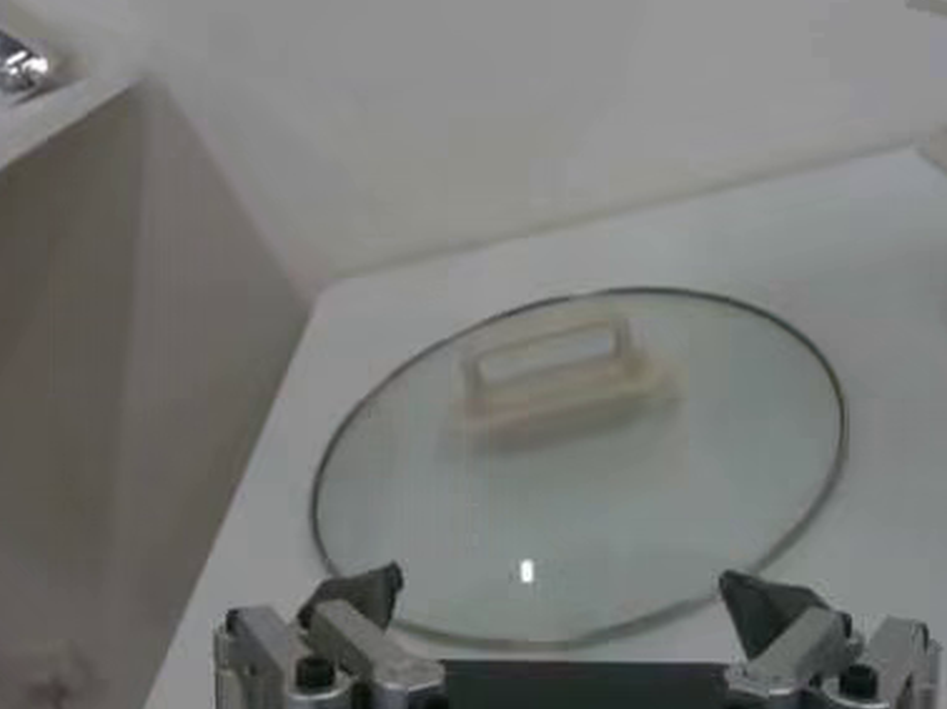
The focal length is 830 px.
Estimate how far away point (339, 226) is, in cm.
66.3
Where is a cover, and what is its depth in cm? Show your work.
Pixel: (579, 459)
Endpoints: (318, 552), (834, 380)
Apparent size = sqrt((834 - 318)^2 + (552 - 380)^2) = 544 px
Real size ≈ 27.9 cm
Depth = focal length * real size / apparent size = 830 * 27.9 / 544 = 42.6 cm
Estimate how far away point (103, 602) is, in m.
0.899
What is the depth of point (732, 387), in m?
0.443
